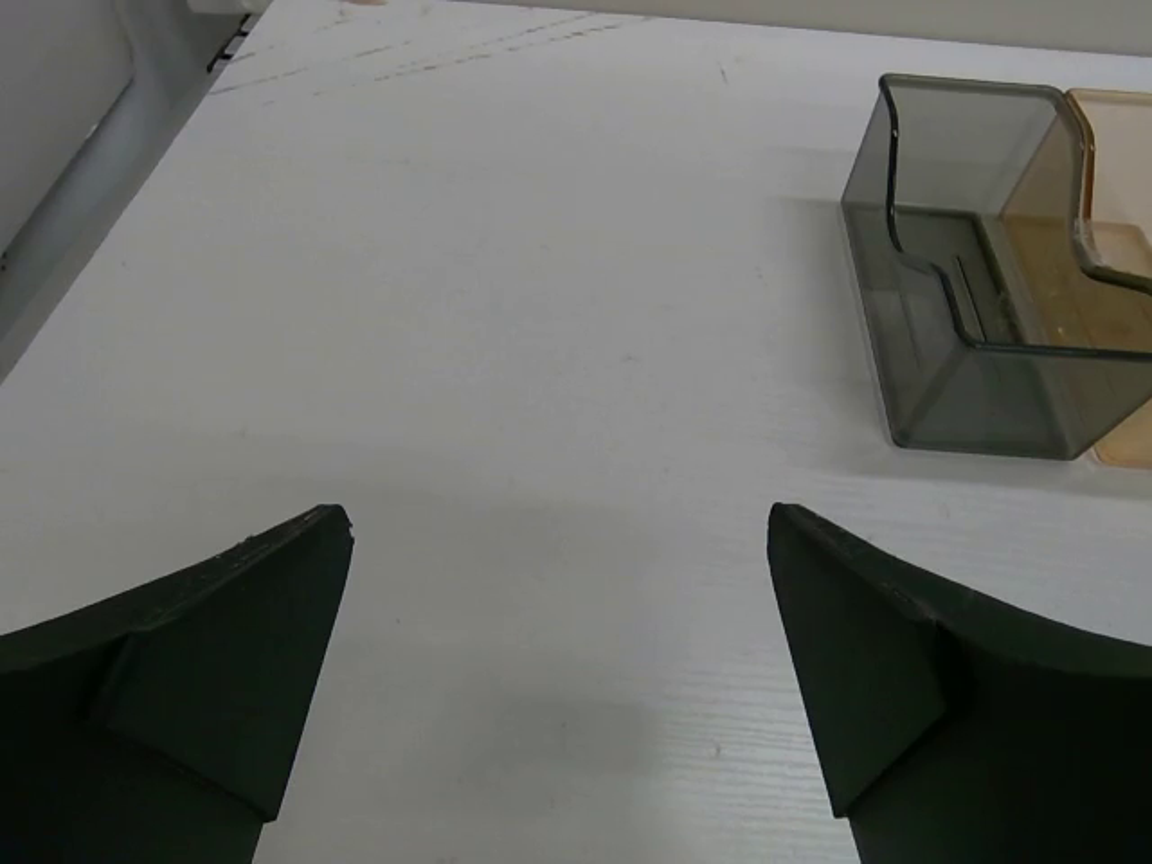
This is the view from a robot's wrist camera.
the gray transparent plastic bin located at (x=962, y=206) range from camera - 35 centimeters
